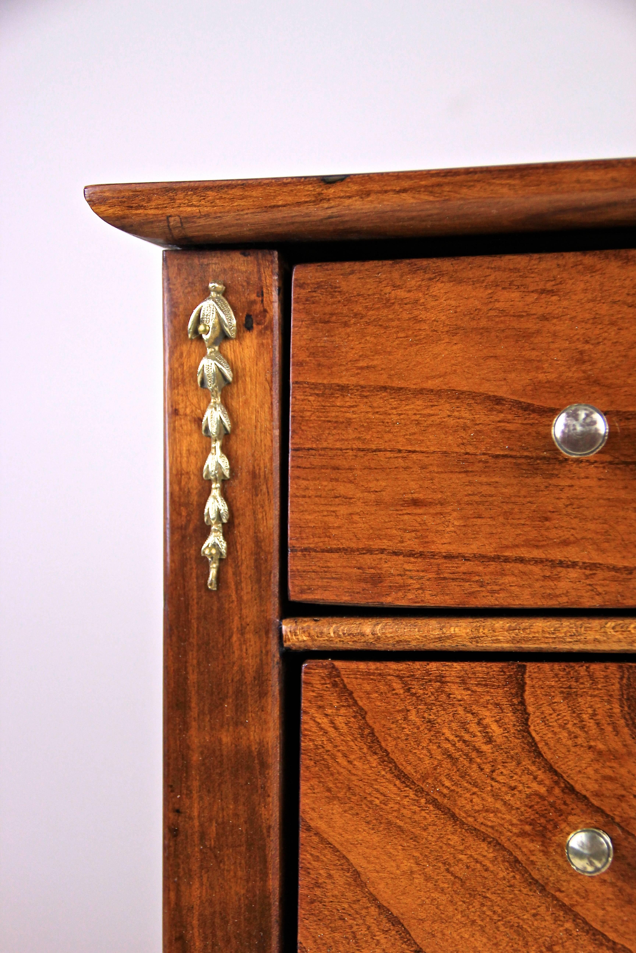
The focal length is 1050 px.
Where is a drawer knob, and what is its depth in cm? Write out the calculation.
Location: (580, 430)
Edges: (553, 438), (606, 421)
Apparent span = sqrt((606 - 553)**2 + (438 - 421)**2) = 56 px
Actual span ~ 2.5 cm
Depth = focal length * actual span / apparent span = 1050 * 2.5 / 56 = 46.9 cm
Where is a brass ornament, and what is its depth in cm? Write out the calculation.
Location: (216, 415)
Edges: (214, 281), (214, 587)
Apparent span = 587 - 281 = 306 px
Actual span ~ 14.2 cm
Depth = focal length * actual span / apparent span = 1050 * 14.2 / 306 = 48.7 cm
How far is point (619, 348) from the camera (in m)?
0.465
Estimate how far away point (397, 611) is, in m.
0.494
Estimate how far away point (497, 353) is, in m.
0.472
